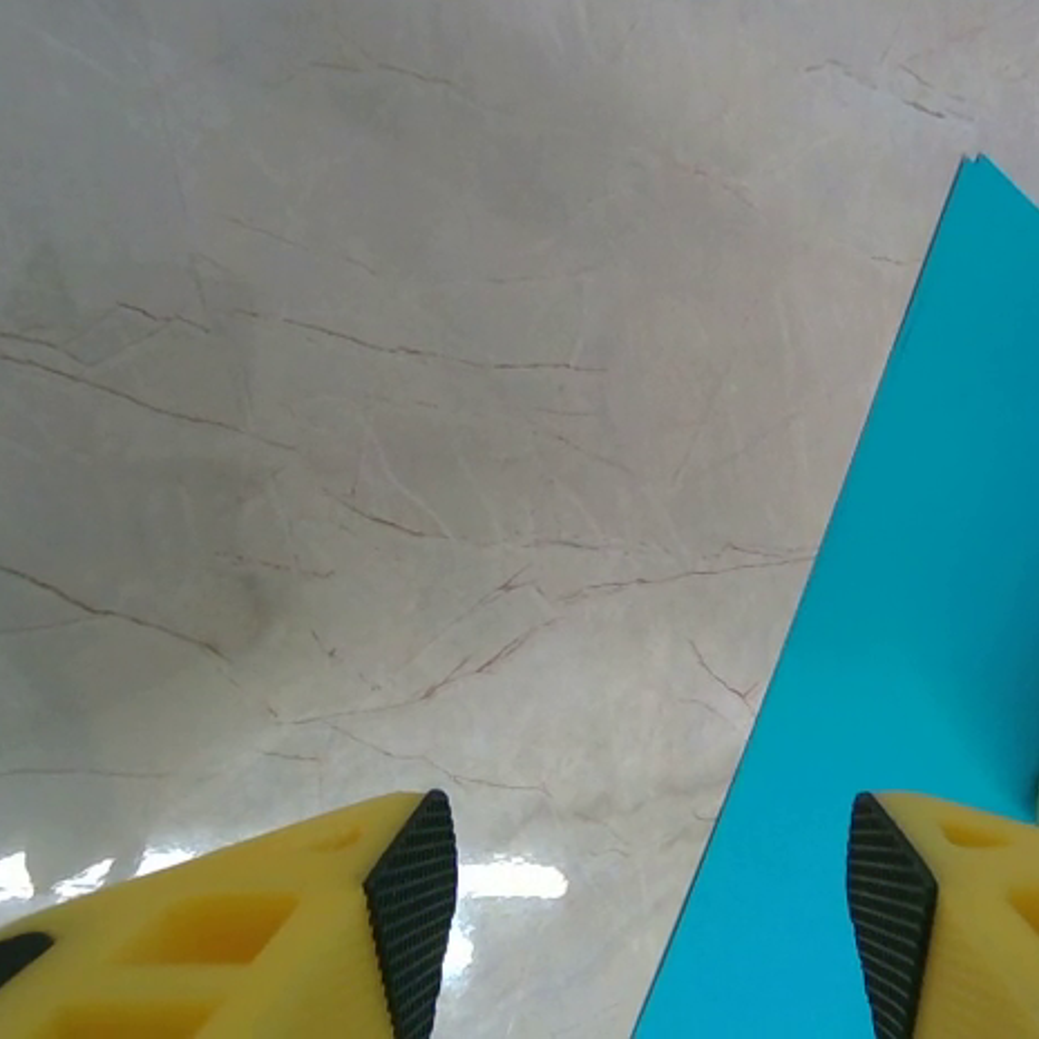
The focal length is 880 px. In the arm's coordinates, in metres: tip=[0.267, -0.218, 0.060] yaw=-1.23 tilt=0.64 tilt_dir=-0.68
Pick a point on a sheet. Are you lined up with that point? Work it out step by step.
Sheet: pixel (1013, 570)
Going straight down, the gripper lands at: (489, 712)
Error right in the picture ≈ 0.116 m
Error up in the picture ≈ 0.009 m
Picture right, in the arm's axes = (cos(yaw), sin(yaw)) = (cos(-1.23), sin(-1.23)) = (0.334, -0.942)
Picture up, in the arm's axes = (-sin(yaw), cos(yaw)) = (0.942, 0.334)
Move = error right · picture right + error up · picture up = 0.116 · (0.334, -0.942) + 0.009 · (0.942, 0.334) = (0.047, -0.106) m
New position = tip + move = (0.267, -0.218) + (0.047, -0.106) = (0.314, -0.324) m
Distance to move = √(0.047² + (-0.106)²) = 0.116 m
Lined up (within 0.02 m)? 0.116 ≥ 0.02, so no
